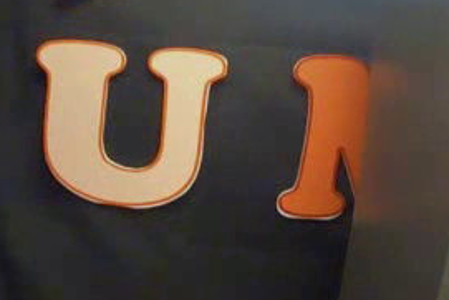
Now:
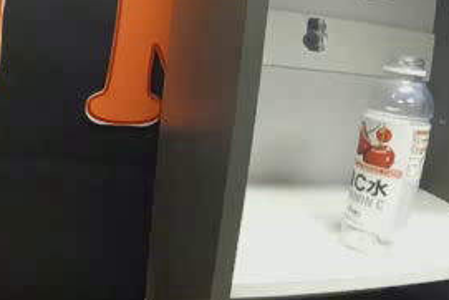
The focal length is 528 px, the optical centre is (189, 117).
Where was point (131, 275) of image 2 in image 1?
out of view
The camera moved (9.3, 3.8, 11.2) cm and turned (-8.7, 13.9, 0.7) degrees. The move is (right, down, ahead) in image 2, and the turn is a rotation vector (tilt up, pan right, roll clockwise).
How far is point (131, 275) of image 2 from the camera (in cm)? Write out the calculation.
In image 1: out of view, so can't triangulate
Depth ≈ 85.7 cm
